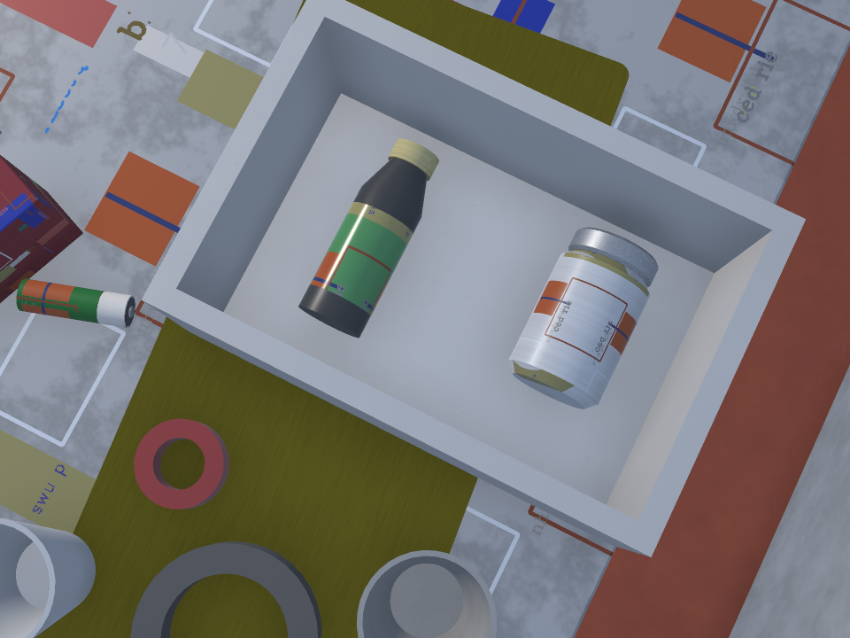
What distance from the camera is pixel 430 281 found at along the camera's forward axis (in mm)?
691

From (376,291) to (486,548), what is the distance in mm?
175

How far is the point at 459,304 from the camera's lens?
0.688 m

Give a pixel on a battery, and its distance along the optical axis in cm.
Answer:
[75,303], 67.1 cm

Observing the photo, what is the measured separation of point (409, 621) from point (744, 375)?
1052 mm

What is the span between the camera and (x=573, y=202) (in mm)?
693

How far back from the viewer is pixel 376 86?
66.4cm

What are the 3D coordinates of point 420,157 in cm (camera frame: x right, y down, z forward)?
(-0.3, -10.1, 66.7)

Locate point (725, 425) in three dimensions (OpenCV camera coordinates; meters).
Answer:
(0.443, 0.157, 1.573)

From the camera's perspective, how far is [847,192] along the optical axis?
1628 mm

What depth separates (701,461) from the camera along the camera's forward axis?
1565 mm

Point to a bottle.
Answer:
(371, 241)

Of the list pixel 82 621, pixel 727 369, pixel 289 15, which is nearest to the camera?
pixel 727 369

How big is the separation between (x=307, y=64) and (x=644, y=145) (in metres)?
0.195

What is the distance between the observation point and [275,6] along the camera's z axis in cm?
72.4

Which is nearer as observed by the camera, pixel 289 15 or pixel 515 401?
pixel 515 401

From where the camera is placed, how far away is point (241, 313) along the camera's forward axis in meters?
0.688

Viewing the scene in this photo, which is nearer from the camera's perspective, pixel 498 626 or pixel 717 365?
pixel 717 365

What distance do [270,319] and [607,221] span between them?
0.228 metres
